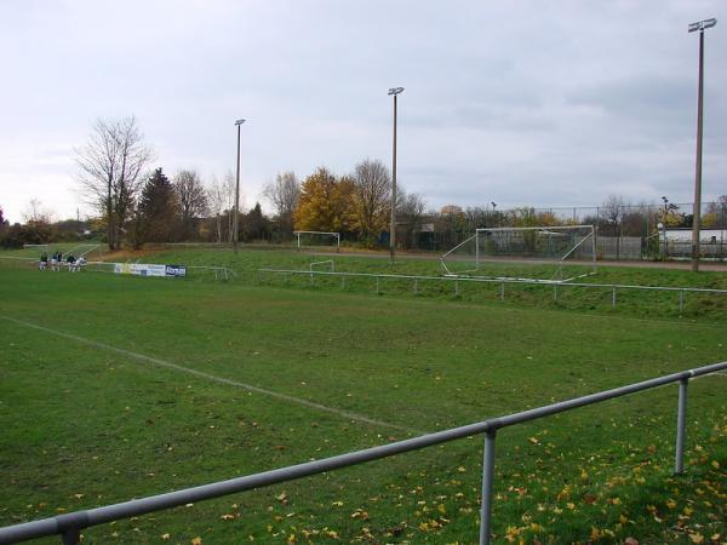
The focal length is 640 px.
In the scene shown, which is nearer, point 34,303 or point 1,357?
point 1,357

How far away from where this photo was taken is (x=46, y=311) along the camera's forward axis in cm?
2056

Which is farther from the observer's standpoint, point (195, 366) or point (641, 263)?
point (641, 263)

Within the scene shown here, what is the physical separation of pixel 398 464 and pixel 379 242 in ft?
182

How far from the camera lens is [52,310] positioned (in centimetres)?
2095

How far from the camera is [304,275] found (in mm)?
35062

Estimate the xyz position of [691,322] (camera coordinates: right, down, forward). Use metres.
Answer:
(9.75, 1.50, 19.11)

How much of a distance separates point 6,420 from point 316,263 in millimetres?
28438

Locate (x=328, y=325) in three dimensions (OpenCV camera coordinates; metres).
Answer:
(-0.96, 1.47, 17.92)

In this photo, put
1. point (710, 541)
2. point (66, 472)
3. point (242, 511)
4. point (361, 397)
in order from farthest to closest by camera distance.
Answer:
point (361, 397) → point (66, 472) → point (242, 511) → point (710, 541)

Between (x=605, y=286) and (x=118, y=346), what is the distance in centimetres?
1608

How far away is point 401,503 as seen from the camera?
212 inches

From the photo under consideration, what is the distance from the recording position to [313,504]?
213 inches

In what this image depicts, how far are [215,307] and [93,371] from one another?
11548 millimetres

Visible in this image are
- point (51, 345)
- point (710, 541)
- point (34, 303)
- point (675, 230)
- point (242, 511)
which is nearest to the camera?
point (710, 541)

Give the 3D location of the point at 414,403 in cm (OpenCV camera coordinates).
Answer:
(72, 184, 898)

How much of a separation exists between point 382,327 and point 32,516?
12.8 m

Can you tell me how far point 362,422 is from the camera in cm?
805

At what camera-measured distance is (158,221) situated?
6638cm

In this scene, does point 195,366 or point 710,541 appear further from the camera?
point 195,366

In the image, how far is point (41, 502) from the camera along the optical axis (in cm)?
549

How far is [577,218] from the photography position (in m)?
47.7

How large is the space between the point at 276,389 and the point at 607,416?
15.6 feet
